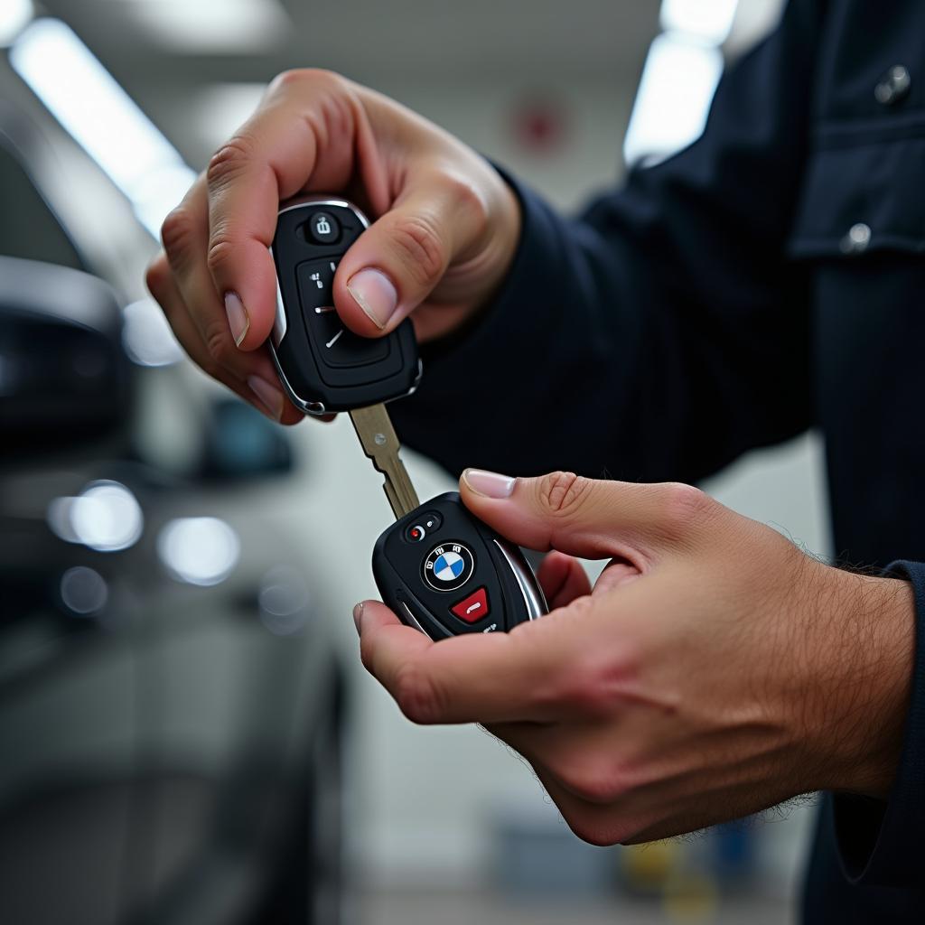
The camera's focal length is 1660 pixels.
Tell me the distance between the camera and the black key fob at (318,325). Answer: 52.2 centimetres
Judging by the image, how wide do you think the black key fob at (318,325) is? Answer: 4.3 centimetres
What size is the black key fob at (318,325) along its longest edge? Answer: 6.8 centimetres
